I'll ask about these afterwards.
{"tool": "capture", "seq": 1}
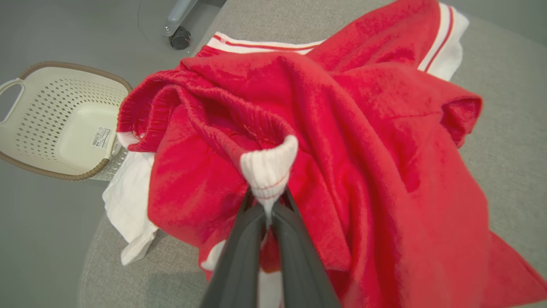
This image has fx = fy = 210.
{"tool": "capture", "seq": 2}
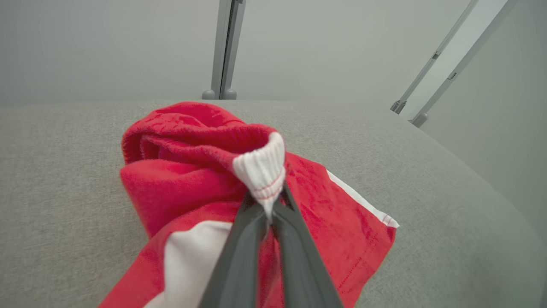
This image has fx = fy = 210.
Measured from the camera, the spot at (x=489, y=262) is 24.9 cm away.
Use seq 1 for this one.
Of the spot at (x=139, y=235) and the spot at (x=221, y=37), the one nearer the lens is the spot at (x=139, y=235).
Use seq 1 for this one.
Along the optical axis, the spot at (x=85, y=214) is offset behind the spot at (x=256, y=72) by 37.0 cm.
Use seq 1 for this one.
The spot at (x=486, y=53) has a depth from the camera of 24.0 cm.
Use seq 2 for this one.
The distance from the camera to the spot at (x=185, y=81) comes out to 57.0 cm.
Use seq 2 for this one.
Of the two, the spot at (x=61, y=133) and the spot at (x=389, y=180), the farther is the spot at (x=389, y=180).
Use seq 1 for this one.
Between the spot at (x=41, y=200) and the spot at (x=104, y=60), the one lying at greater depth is the spot at (x=104, y=60).
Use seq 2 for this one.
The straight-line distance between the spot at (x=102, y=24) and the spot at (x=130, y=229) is 45.5 cm.
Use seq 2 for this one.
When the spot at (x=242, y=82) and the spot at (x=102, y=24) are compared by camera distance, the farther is the spot at (x=242, y=82).
